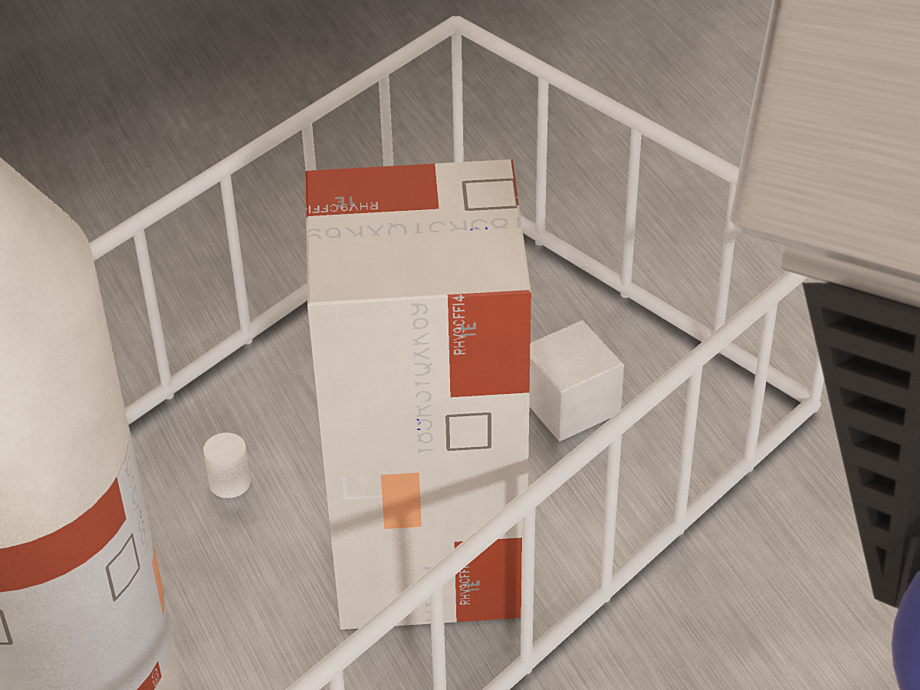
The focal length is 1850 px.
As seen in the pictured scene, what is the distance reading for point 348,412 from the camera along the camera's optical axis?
0.666 metres

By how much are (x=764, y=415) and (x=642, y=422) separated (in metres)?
0.056

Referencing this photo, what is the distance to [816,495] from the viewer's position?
0.805 meters

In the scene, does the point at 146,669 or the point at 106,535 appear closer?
the point at 106,535

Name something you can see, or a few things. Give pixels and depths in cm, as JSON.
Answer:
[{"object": "cap", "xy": [227, 464], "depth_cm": 79.4}]

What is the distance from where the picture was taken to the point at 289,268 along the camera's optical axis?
0.913m

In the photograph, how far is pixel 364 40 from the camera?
3.431ft

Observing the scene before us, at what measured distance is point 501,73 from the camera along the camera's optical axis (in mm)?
1022

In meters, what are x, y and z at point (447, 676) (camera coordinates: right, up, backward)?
(-0.005, -0.133, -0.742)

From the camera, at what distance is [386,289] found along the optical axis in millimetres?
632

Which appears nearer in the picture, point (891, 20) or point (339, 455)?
point (891, 20)

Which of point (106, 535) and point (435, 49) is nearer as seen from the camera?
point (106, 535)

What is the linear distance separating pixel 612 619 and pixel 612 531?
0.047 metres

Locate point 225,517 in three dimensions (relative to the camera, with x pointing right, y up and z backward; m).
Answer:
(-0.102, -0.075, -0.802)

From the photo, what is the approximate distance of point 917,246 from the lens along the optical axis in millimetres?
328

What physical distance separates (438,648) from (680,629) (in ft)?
0.428

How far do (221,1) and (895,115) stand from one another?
79.0cm

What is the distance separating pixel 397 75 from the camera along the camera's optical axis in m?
1.022
